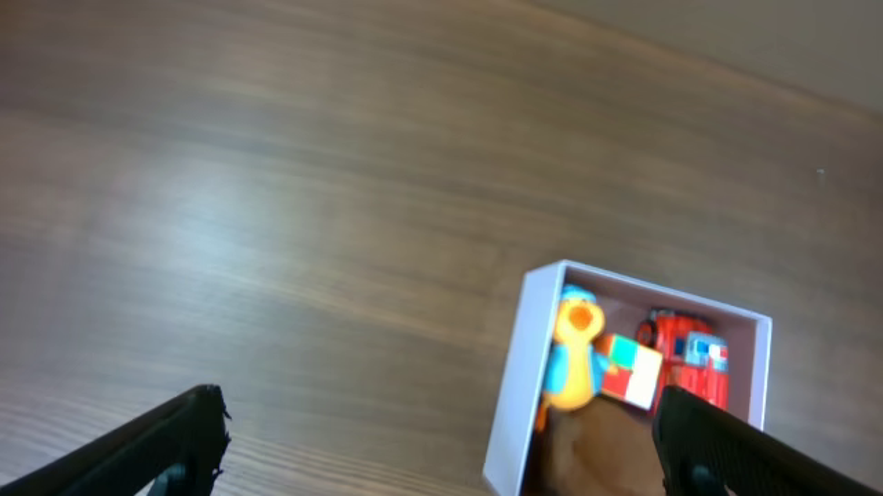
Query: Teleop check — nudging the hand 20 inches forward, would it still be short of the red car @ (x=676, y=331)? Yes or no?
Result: No
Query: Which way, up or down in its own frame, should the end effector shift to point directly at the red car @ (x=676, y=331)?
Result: Down
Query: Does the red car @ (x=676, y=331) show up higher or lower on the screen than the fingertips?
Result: Higher
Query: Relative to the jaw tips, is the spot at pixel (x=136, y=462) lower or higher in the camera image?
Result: Lower
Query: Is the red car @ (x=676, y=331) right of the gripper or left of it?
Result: Right
